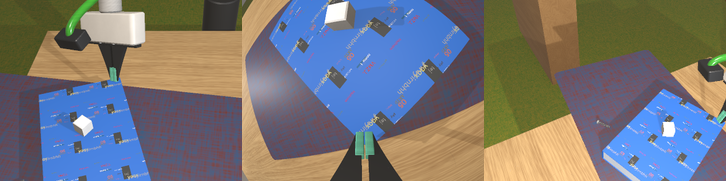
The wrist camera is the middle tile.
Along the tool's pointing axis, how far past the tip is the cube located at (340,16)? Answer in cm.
around 3.7 centimetres

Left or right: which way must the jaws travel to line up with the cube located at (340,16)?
left

